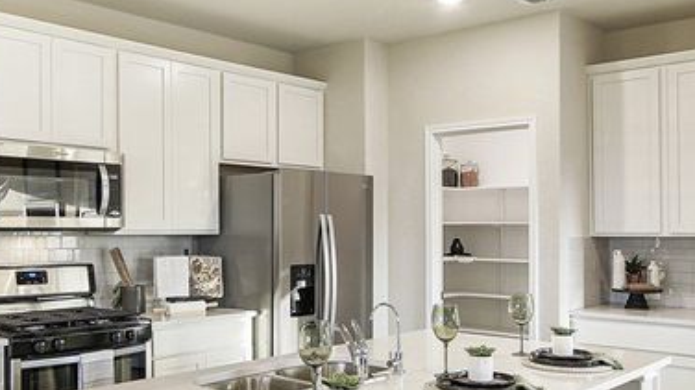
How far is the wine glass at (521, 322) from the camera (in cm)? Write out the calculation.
Edges: (520, 292), (520, 355)
True size ~ 22.7 cm
Size in the image = 355 - 292 = 63 px
Focal length ~ 780 px
Distance = focal length * true size / size in the image = 780 * 22.7 / 63 = 281.0 cm
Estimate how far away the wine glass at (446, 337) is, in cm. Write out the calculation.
Edges: (442, 299), (442, 376)
True size ~ 26.2 cm
Size in the image = 376 - 299 = 77 px
Distance = focal length * true size / size in the image = 780 * 26.2 / 77 = 265.4 cm
